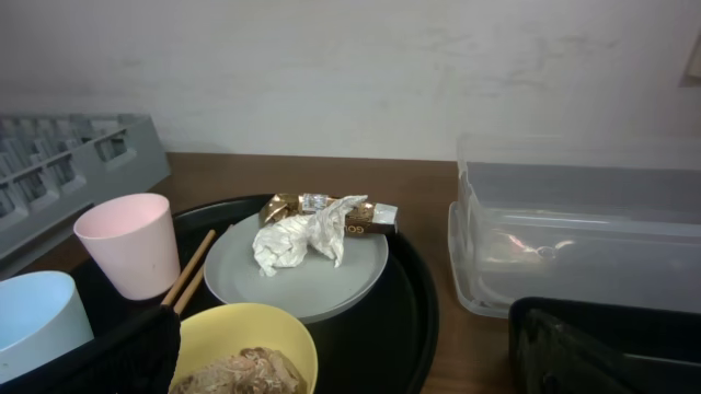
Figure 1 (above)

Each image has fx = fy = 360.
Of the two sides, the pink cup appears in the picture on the left.
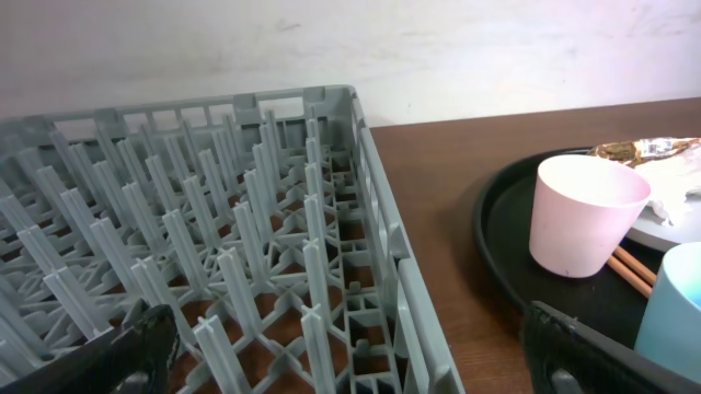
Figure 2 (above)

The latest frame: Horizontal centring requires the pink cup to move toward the left.
